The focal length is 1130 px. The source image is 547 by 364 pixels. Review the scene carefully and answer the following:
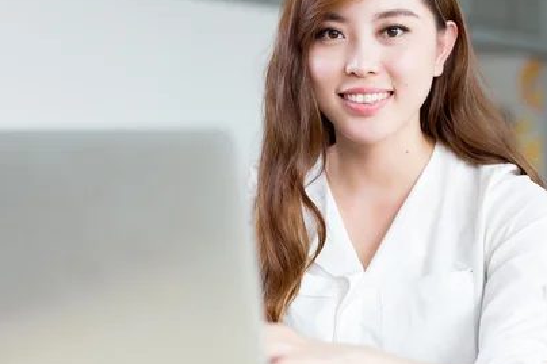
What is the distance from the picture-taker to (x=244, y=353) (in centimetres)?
77

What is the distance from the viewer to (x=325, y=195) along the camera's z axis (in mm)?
1801

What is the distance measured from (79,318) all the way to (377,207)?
3.11 ft

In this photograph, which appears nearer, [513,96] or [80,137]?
[80,137]

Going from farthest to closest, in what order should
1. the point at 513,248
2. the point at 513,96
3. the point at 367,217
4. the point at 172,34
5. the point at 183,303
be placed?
the point at 513,96
the point at 172,34
the point at 367,217
the point at 513,248
the point at 183,303

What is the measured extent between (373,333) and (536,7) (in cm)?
615

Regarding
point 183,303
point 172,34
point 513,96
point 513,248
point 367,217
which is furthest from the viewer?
point 513,96

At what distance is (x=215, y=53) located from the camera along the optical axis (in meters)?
5.65

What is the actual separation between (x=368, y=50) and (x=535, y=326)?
0.52 meters

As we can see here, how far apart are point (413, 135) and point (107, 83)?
364 centimetres

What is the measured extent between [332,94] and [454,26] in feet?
0.77

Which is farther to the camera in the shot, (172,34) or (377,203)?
(172,34)

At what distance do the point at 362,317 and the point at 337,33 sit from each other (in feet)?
1.40

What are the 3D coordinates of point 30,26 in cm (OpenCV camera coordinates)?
(-107, -69, 495)

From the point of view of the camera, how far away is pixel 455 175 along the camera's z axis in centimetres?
171

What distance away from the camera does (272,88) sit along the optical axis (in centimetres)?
186

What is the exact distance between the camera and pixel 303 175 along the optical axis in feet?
6.02

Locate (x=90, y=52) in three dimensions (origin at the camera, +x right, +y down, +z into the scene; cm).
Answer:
(-84, -60, 516)

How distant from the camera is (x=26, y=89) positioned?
4.95m

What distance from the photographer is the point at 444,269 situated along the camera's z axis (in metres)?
1.61

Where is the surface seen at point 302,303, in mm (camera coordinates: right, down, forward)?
(44, 185, 1720)

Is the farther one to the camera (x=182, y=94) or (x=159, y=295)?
(x=182, y=94)

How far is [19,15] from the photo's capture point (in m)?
4.90
